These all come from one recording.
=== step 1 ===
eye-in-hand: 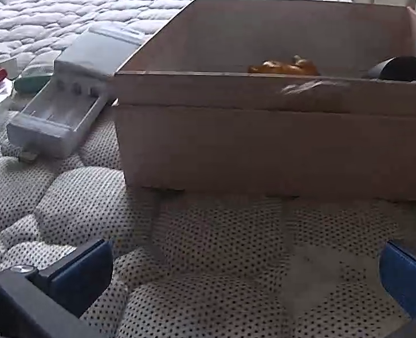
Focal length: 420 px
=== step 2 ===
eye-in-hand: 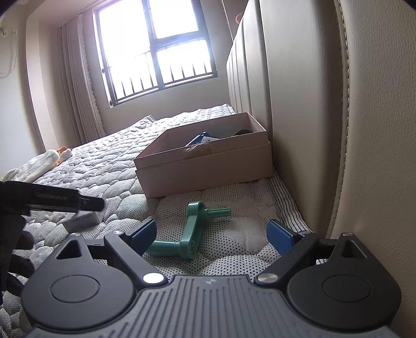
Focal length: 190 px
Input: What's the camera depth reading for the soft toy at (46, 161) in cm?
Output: It's roughly 85.1cm from the lens.
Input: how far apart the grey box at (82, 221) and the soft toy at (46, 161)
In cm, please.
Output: Around 101.6cm.
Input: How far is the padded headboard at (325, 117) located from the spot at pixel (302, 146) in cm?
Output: Looks like 5.5cm.
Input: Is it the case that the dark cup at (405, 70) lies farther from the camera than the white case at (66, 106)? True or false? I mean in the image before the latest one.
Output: false
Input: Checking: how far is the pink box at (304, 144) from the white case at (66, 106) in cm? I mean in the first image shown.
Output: Best guess: 17.8cm.
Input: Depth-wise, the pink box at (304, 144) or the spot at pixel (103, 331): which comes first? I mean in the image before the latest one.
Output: The spot at pixel (103, 331), it seems.
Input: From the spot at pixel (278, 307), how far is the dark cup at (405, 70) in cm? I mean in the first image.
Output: It comes to 17.9cm.
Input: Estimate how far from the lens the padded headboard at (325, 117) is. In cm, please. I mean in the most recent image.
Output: I'd say 11.1cm.
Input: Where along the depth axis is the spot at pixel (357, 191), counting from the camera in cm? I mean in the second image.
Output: Somewhere near 9.0cm.
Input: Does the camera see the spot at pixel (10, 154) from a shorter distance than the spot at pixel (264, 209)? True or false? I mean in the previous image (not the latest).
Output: false
